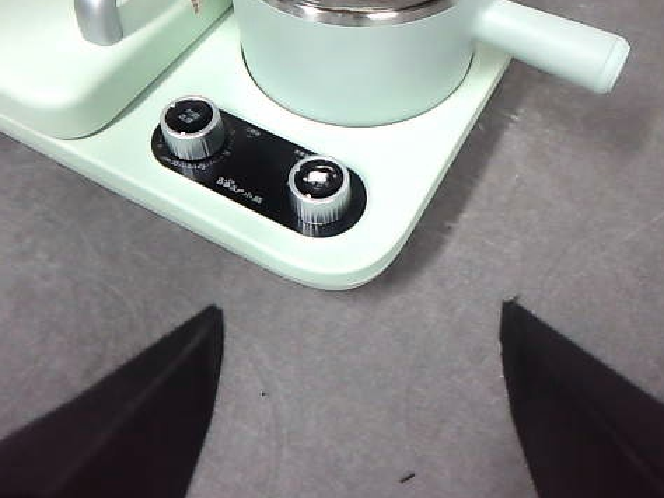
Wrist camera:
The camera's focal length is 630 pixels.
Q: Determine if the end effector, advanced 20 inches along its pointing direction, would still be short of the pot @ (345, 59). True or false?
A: false
